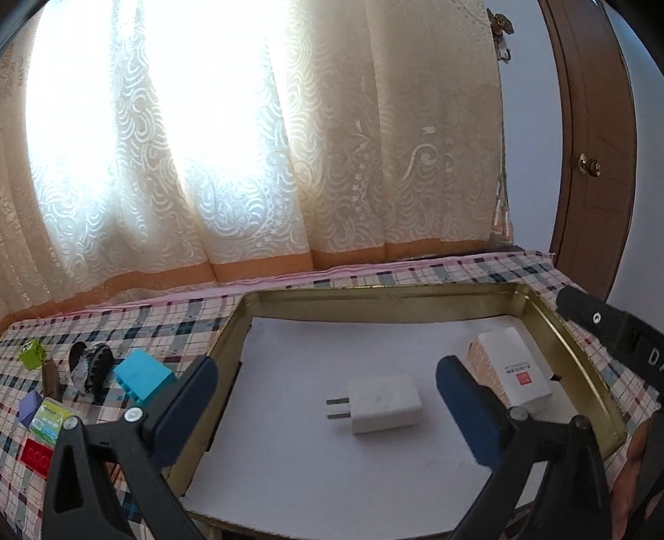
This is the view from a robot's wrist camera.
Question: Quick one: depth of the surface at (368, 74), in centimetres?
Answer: about 25.3 centimetres

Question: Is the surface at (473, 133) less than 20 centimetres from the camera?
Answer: nope

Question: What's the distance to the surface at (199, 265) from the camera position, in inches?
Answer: about 13.5 inches

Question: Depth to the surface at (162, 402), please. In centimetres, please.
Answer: about 6.4 centimetres

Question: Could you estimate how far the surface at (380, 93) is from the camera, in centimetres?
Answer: about 26.7 centimetres

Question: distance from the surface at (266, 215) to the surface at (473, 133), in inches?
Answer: about 12.5 inches

